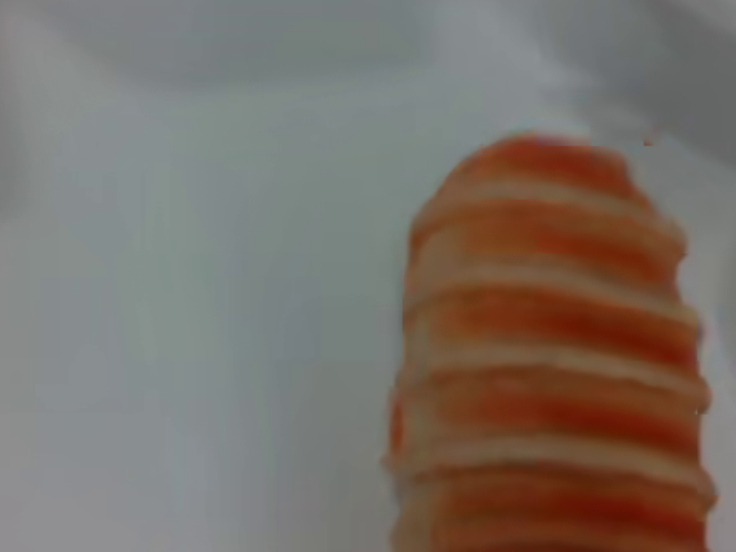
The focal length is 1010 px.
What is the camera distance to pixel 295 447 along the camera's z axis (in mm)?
216

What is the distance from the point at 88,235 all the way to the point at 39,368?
1.44 inches

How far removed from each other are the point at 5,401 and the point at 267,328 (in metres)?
0.058

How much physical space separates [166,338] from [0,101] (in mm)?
86

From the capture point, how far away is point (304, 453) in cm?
21.6

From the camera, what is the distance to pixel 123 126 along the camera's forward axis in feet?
0.859

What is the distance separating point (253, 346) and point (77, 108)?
0.086m

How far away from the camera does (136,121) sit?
264 mm

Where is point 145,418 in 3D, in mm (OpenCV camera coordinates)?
(-47, 30, 213)

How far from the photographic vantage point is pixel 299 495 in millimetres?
210

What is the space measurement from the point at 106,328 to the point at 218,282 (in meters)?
0.028

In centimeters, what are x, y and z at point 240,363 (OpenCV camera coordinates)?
(-2.8, 1.9, 22.6)

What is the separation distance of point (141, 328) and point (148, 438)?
0.090 feet

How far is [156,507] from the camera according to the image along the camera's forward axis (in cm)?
20.2

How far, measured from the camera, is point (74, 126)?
0.852 ft

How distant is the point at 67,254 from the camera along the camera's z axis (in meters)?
0.235

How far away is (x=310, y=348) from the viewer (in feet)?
0.761

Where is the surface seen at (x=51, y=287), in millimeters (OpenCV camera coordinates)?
(-72, 3, 230)
